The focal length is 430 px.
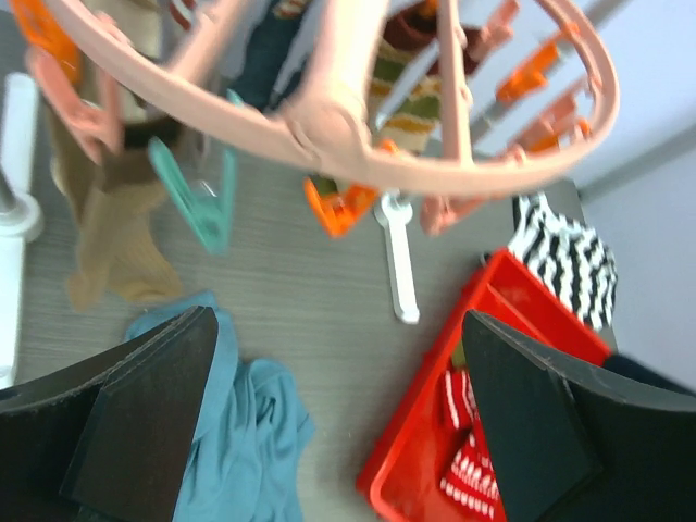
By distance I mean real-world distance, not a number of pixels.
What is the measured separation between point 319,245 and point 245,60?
262 mm

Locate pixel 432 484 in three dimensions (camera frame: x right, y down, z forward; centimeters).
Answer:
(11.1, 29.7, 56.9)

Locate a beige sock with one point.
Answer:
(109, 240)

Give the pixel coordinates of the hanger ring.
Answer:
(435, 164)

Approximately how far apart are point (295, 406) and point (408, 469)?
0.613ft

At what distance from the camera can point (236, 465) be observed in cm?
43.8

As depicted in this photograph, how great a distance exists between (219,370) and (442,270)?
0.407 metres

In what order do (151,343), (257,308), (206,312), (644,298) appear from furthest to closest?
(644,298)
(257,308)
(206,312)
(151,343)

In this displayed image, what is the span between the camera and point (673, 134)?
32.74 inches

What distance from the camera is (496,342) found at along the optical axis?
0.116 meters

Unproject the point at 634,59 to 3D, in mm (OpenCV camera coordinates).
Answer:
(451, -322, 667)

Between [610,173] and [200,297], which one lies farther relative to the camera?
[610,173]

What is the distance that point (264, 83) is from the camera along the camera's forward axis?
0.527 meters

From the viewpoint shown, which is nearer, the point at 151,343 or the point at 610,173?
the point at 151,343

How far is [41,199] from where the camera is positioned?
49.4cm

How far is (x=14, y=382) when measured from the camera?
0.424 metres

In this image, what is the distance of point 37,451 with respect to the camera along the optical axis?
0.062 metres

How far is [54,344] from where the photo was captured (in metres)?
0.450

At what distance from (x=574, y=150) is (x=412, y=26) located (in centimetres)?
27.1
